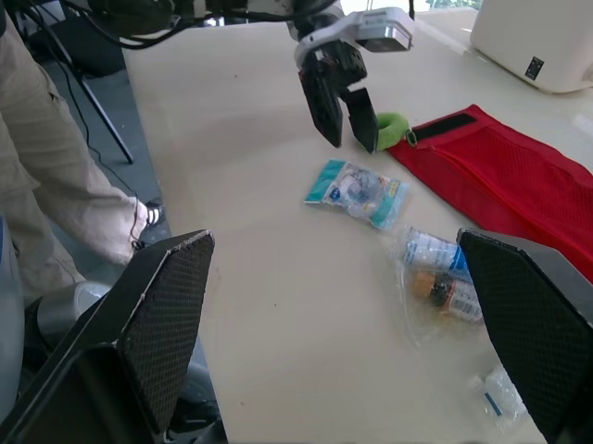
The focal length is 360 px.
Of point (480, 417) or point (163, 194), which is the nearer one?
point (480, 417)

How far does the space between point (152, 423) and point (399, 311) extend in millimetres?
250

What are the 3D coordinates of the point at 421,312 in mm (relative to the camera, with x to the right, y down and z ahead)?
(100, 73, 288)

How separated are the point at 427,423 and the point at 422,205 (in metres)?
0.213

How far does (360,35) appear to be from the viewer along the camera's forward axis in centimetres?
35.0

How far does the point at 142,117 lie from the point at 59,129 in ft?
1.704

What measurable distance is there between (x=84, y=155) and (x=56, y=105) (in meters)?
0.127

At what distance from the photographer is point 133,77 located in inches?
20.87

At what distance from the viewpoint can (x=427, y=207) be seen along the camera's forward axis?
1.231 ft

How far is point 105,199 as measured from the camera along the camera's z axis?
0.941 m

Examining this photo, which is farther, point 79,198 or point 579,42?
point 79,198

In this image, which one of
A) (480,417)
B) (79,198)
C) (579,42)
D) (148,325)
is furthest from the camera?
(79,198)

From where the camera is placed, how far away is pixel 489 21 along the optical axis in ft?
2.089

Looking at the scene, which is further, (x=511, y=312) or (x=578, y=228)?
(x=578, y=228)

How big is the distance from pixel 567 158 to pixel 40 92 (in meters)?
0.948

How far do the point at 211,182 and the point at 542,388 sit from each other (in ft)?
1.161

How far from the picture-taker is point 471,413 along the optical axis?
0.238 metres

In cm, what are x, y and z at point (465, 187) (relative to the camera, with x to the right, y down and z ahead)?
(18.6, -3.9, 39.2)

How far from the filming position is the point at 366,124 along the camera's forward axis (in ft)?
1.357

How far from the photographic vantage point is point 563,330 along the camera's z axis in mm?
62

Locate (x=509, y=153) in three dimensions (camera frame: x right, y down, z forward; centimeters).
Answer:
(26.4, -8.6, 44.0)

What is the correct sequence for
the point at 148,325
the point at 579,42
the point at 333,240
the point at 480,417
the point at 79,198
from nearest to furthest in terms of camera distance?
the point at 148,325 → the point at 480,417 → the point at 333,240 → the point at 579,42 → the point at 79,198

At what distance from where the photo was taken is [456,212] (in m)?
0.374
